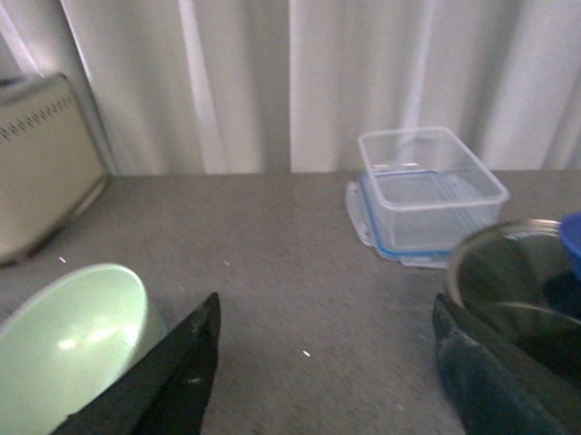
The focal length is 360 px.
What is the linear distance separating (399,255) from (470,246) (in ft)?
0.42

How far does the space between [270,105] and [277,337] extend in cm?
37.3

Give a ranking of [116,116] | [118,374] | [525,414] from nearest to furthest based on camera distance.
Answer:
[525,414]
[118,374]
[116,116]

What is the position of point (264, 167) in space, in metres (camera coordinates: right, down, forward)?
(-0.045, -0.093, 0.615)

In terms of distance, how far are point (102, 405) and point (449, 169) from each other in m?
0.54

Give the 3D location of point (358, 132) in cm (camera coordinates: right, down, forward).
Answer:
(10.7, -14.2, 57.5)

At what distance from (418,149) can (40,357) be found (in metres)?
0.53

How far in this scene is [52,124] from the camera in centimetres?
48.3

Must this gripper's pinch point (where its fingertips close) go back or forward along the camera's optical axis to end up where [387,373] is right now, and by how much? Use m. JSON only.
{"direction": "forward", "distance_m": 0.188}

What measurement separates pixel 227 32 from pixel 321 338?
1.361ft

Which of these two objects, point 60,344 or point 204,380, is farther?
point 60,344

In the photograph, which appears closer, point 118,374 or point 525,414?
point 525,414

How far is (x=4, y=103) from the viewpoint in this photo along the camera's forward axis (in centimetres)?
41.2

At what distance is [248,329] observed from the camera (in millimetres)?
337

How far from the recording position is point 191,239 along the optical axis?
1.539 ft

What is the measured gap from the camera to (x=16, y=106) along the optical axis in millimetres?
426

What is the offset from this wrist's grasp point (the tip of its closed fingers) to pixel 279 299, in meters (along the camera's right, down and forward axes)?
(-0.020, 0.056, 0.266)

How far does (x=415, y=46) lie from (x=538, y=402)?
509 millimetres

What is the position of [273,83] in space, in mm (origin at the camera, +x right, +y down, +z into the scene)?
(-26, -209, 544)

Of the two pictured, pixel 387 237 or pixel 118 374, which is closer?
pixel 118 374

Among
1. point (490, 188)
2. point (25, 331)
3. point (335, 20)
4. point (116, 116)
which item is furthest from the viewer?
point (116, 116)

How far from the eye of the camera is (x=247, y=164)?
61.0 centimetres

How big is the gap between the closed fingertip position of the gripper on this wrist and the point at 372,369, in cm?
22.4

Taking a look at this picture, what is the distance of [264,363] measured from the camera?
0.30 metres

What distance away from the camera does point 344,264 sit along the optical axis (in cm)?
40.6

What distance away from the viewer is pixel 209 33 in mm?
487

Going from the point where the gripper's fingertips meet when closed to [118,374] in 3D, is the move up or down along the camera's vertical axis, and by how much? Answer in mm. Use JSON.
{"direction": "down", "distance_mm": 65}
